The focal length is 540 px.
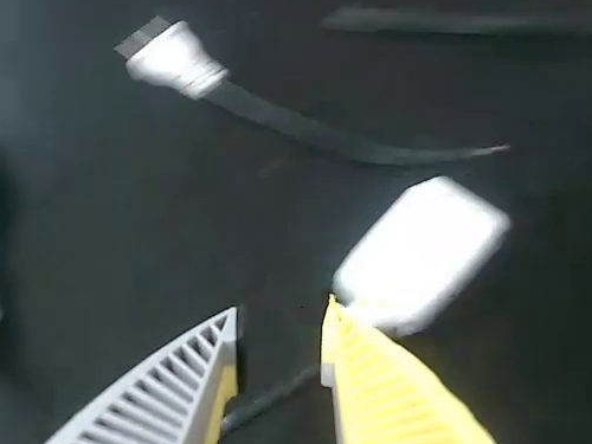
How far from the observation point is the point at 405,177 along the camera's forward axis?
212 millimetres

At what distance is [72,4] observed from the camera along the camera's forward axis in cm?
28.5

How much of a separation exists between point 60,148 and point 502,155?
0.612ft

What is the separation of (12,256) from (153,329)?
0.232ft

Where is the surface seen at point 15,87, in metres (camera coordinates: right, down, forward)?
(-0.137, -0.066, 0.260)

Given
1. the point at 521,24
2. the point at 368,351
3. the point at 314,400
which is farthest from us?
the point at 521,24

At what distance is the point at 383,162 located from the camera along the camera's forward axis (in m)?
0.216

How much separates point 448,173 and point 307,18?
0.353 ft

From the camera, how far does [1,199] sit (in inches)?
8.95

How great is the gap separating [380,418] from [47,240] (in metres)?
0.170

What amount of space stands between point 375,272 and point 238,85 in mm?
111

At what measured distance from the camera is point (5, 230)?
21.9 cm

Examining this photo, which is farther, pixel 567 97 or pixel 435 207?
pixel 567 97

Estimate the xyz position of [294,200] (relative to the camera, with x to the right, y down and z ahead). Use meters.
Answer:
(-0.001, -0.008, 0.212)

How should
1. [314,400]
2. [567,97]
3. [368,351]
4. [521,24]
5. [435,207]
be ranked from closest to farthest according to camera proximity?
[368,351], [314,400], [435,207], [567,97], [521,24]

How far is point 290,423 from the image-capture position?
0.567 feet

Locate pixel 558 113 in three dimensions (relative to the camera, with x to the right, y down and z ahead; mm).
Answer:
(104, -43, 220)

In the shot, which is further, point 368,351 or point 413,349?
point 413,349

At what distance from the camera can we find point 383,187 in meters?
0.211

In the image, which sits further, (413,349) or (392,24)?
(392,24)

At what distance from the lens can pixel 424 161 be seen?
21.5cm

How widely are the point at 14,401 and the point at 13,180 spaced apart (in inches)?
3.82

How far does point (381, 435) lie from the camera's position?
0.291 ft
